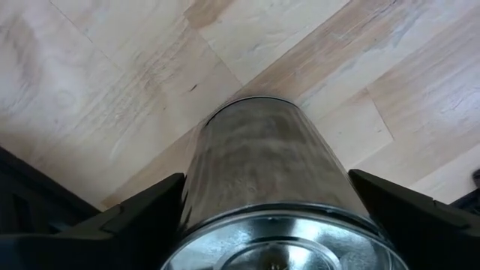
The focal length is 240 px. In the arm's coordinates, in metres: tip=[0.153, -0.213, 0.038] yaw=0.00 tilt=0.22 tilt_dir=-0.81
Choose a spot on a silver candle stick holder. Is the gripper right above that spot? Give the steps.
Silver candle stick holder: at (267, 165)
Going straight down, the gripper lands at: (247, 133)
Offset right in the image: about -0.005 m (measured in the arm's xy plane; from this camera angle, the point appears right of the landing spot)
Offset up in the image: about 0.023 m (measured in the arm's xy plane; from this camera angle, the point appears below the landing spot)
Image right, in the arm's axes = (cos(yaw), sin(yaw)) = (cos(0.00), sin(0.00)) = (1.000, 0.000)
Image up, in the arm's axes = (-sin(yaw), cos(yaw)) = (0.000, 1.000)
Move = offset right * image right + offset up * image up = -0.005 * (1.000, 0.000) + 0.023 * (0.000, 1.000) = (-0.005, 0.023) m
Goal = tip + move = (0.153, -0.213) + (-0.005, 0.023) = (0.148, -0.190) m
Length of the move = sqrt((-0.005)^2 + 0.023^2) = 0.024 m
Lined up (within 0.02 m)? 0.024 >= 0.02, so no
